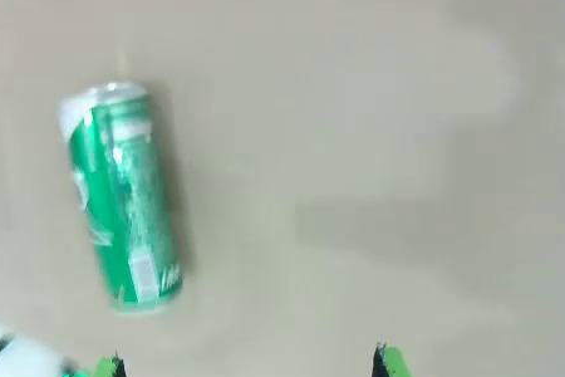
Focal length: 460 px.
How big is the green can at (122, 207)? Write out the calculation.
True size ≈ 13.7 cm
Edge pixels: (99, 86), (143, 309)
Apparent size = √((143 - 99)² + (309 - 86)²) = 227 px
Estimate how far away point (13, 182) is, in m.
0.37
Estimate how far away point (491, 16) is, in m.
0.17
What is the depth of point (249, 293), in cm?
29.8
